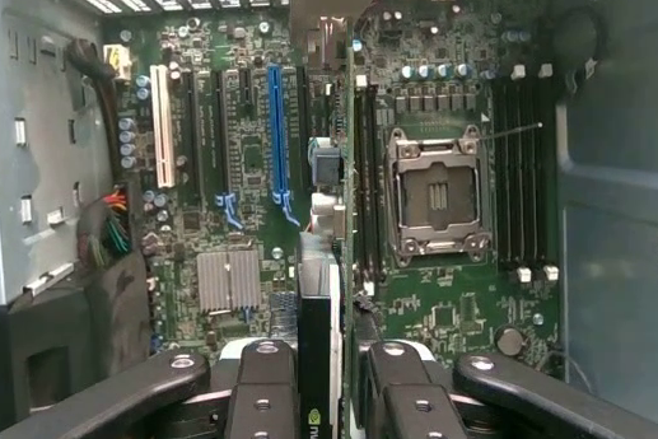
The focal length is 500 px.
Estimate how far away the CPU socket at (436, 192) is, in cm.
37.2
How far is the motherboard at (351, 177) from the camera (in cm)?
36.8
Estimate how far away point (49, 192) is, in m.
0.27
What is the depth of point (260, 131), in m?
0.37
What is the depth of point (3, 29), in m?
0.23
